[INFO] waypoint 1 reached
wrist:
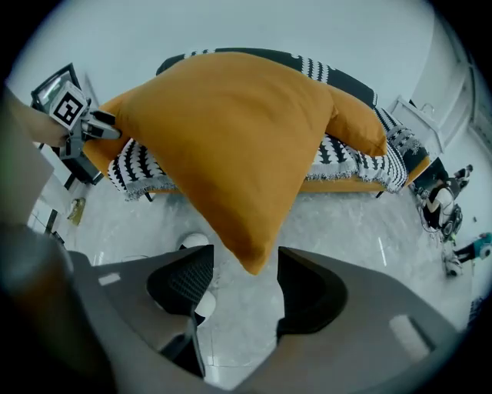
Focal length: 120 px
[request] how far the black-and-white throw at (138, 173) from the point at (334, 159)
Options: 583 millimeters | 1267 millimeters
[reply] 583 millimeters
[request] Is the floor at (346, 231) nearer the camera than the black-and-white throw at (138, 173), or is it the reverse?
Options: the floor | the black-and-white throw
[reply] the black-and-white throw
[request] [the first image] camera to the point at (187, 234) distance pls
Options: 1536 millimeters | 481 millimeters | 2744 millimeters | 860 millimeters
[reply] 481 millimeters
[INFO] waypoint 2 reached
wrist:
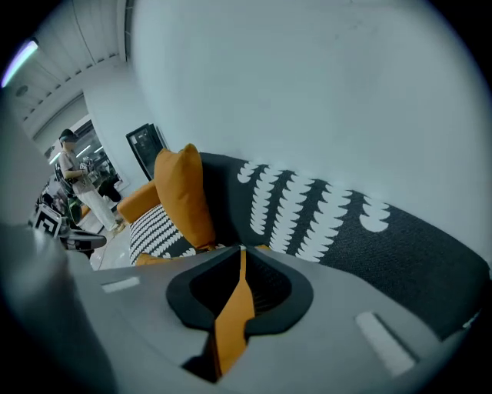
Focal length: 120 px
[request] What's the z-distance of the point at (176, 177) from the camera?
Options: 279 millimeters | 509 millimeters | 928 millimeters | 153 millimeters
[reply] 279 millimeters
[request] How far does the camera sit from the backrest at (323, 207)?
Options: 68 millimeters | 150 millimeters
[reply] 150 millimeters
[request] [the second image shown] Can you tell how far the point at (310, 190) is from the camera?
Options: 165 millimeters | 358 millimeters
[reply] 165 millimeters
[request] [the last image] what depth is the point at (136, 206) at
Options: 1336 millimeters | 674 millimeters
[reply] 674 millimeters
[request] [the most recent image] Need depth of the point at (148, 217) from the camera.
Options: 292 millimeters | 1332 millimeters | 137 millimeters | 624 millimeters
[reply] 624 millimeters
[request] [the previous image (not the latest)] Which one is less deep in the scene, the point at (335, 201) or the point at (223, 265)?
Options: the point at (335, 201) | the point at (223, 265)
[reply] the point at (223, 265)
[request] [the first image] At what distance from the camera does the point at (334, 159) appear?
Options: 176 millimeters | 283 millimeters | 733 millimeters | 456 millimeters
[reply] 283 millimeters
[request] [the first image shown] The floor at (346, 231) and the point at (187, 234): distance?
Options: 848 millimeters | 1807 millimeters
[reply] 848 millimeters
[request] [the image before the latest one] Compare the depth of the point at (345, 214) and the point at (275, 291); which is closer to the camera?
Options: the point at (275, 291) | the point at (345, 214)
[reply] the point at (275, 291)
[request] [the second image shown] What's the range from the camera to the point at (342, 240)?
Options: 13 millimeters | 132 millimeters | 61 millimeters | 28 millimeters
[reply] 132 millimeters
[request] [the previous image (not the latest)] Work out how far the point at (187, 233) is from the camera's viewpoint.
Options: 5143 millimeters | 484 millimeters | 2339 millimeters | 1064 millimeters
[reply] 484 millimeters
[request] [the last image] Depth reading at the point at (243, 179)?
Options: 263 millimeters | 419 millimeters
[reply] 263 millimeters
